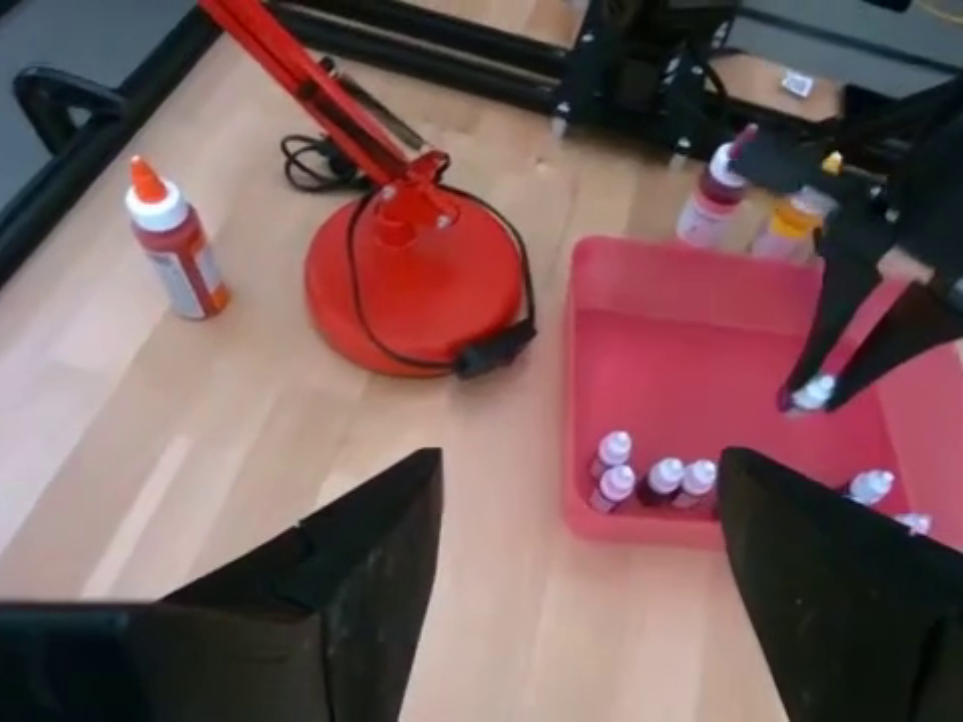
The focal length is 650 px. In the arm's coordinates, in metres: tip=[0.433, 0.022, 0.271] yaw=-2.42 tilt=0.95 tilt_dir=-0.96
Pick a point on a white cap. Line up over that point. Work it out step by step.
White cap: at (618, 482)
Spot straight below the gripper: (462, 697)
Error right in the picture ~ 0.080 m
Error up in the picture ~ 0.106 m
Picture right, in the arm's axes = (cos(yaw), sin(yaw)) = (cos(-2.42), sin(-2.42)) = (-0.751, -0.661)
Picture up, in the arm's axes = (-sin(yaw), cos(yaw)) = (0.661, -0.751)
Move = error right * picture right + error up * picture up = 0.080 * (-0.751, -0.661) + 0.106 * (0.661, -0.751) = (0.010, -0.132) m
Goal = tip + move = (0.433, 0.022) + (0.010, -0.132) = (0.443, -0.110) m
Distance to move = sqrt(0.010**2 + (-0.132)**2) = 0.132 m
Already lined up (within 0.02 m)? 0.132 >= 0.02, so no
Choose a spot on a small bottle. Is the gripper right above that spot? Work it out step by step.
Small bottle: at (167, 229)
Spot straight below the gripper: (462, 697)
Error right in the picture ~ -0.181 m
Error up in the picture ~ 0.215 m
Picture right, in the arm's axes = (cos(yaw), sin(yaw)) = (cos(-2.42), sin(-2.42)) = (-0.751, -0.661)
Picture up, in the arm's axes = (-sin(yaw), cos(yaw)) = (0.661, -0.751)
Move = error right * picture right + error up * picture up = -0.181 * (-0.751, -0.661) + 0.215 * (0.661, -0.751) = (0.278, -0.042) m
Goal = tip + move = (0.433, 0.022) + (0.278, -0.042) = (0.711, -0.020) m
Distance to move = sqrt(0.278**2 + (-0.042)**2) = 0.281 m
Lined up (within 0.02 m)? 0.281 >= 0.02, so no
